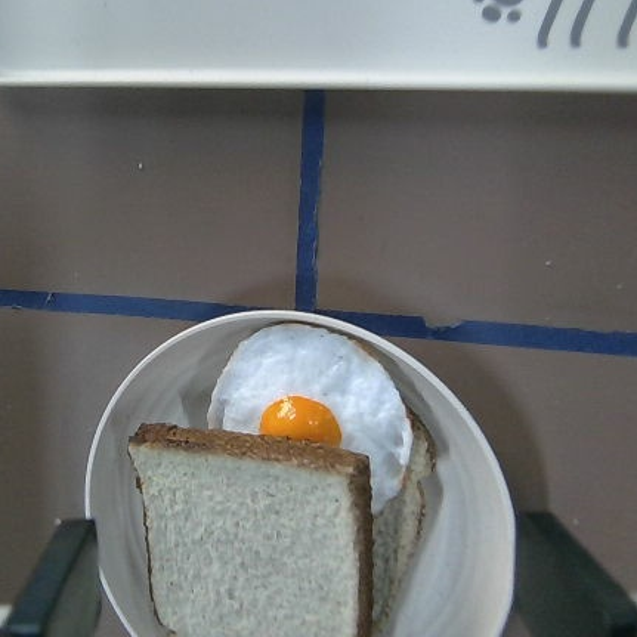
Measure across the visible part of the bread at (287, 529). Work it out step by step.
True size ≈ 12.5 cm
Edges: (145, 532), (418, 527)
Size in pixels = sqrt((418 - 145)^2 + (532 - 527)^2) = 273 px
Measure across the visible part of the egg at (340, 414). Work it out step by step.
True size ≈ 8.6 cm
Edges: (231, 357), (408, 450)
Size in pixels = sqrt((408 - 231)^2 + (450 - 357)^2) = 200 px
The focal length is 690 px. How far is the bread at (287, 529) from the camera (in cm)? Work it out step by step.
Depth = focal length * true size / size in pixels = 690 * 12.5 / 273 = 31.6 cm
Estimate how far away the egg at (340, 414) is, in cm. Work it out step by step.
Depth = focal length * true size / size in pixels = 690 * 8.6 / 200 = 29.7 cm
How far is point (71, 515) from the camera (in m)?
0.376
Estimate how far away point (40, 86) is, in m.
0.355
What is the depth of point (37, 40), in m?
0.352
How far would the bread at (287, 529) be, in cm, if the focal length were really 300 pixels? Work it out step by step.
Depth = focal length * true size / size in pixels = 300 * 12.5 / 273 = 13.7 cm
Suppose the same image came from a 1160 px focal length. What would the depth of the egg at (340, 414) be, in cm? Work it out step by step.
Depth = focal length * true size / size in pixels = 1160 * 8.6 / 200 = 49.9 cm
